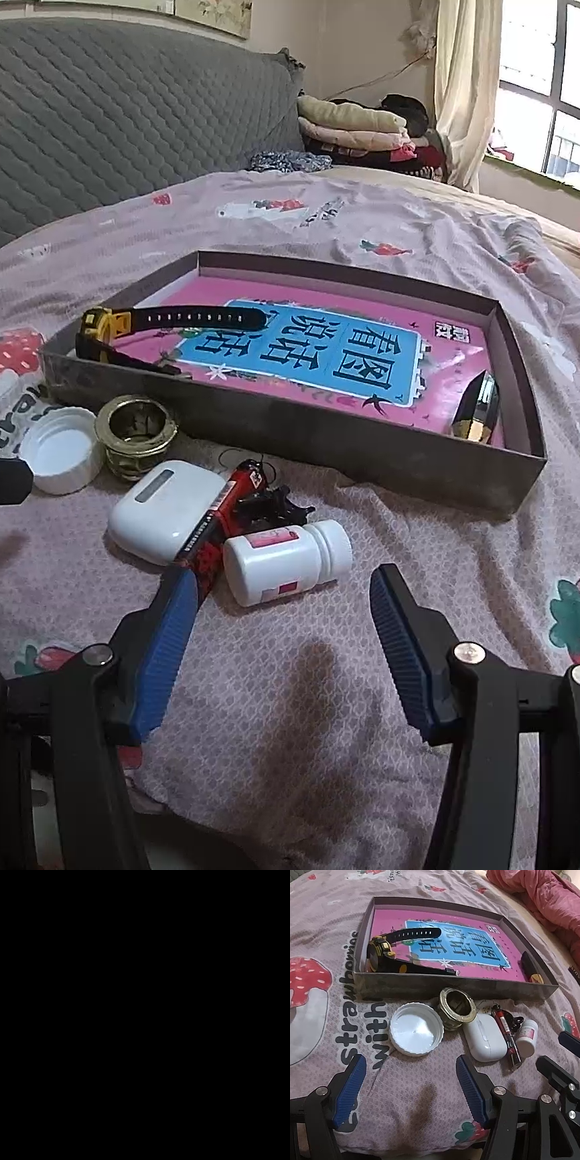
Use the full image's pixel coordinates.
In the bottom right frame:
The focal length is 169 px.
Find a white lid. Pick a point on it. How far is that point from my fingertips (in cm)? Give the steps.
Where the fingertips would meet: at (412, 1056), depth ≈ 13.1 cm
White lid: at (416, 1032), depth ≈ 16.0 cm
Ahead = object depth − fingertip depth = 16.0 − 13.1 = 2.9 cm
Right of the fingertips ≈ 0.4 cm
Down from the fingertips ≈ -1.7 cm
Straight-line distance = √(ahead² + right² + down²) = √(2.9² + 0.4² + (-1.7)²) = 3.4 cm
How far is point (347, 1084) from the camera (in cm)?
8.1
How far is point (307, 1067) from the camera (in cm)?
13.0
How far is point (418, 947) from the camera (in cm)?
23.1
